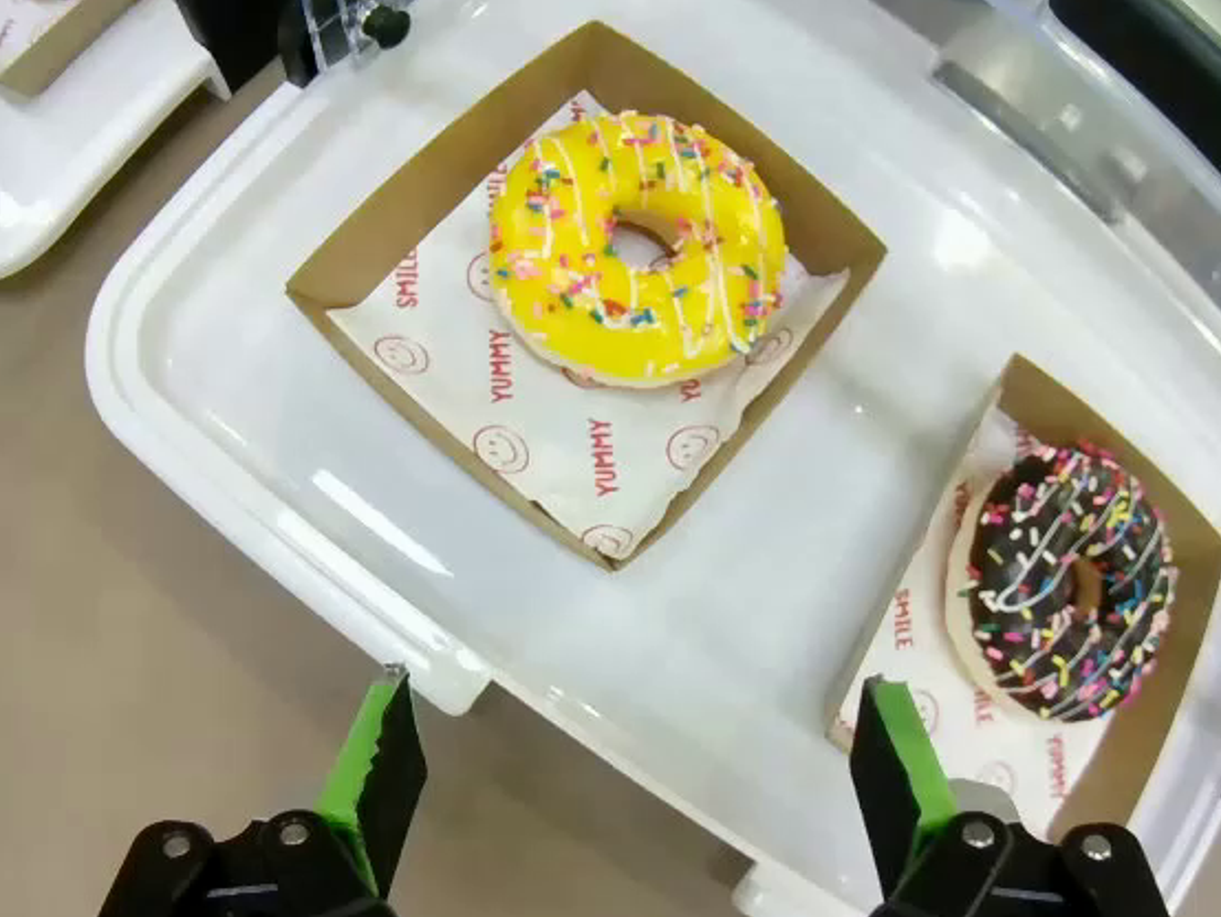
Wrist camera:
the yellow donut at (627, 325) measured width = 8.9cm.
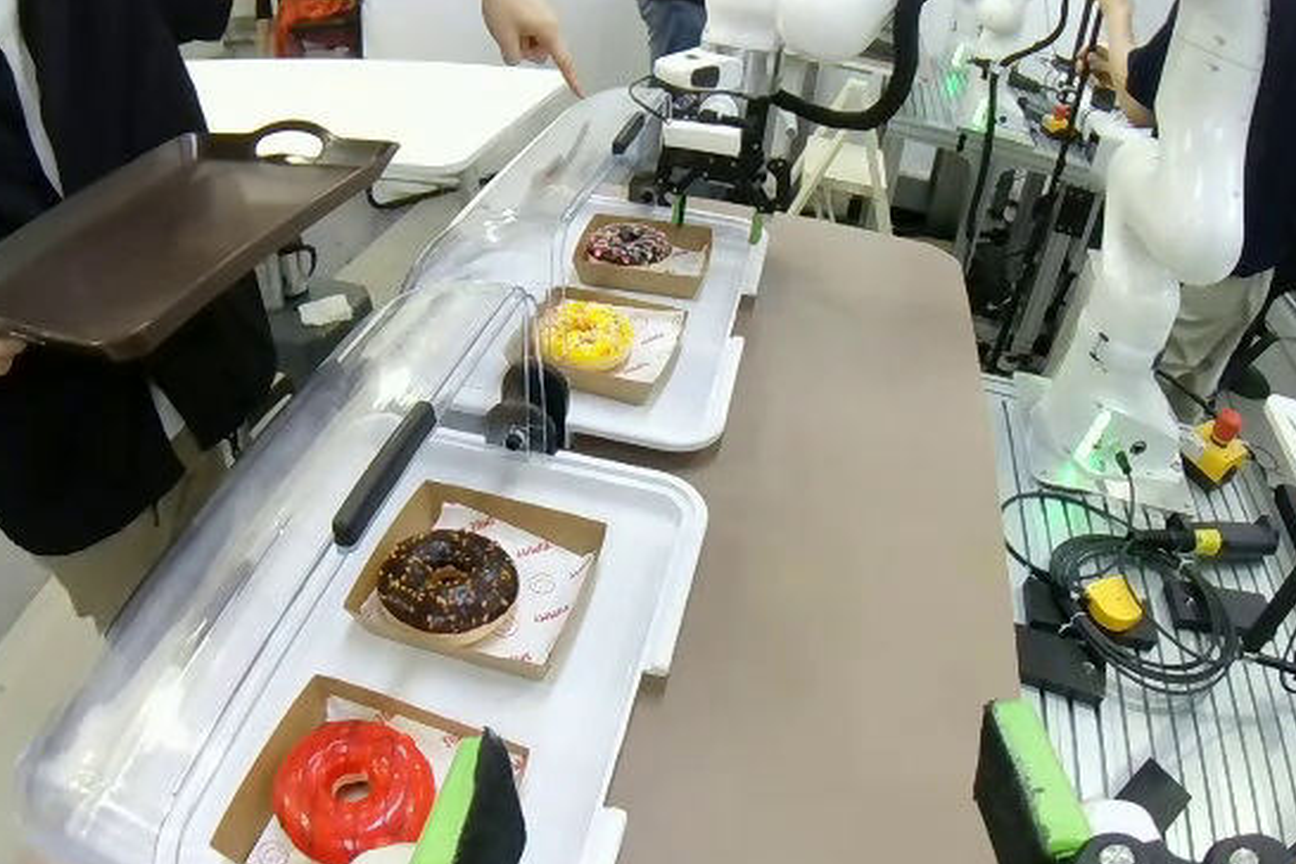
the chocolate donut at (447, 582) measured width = 9.2cm.
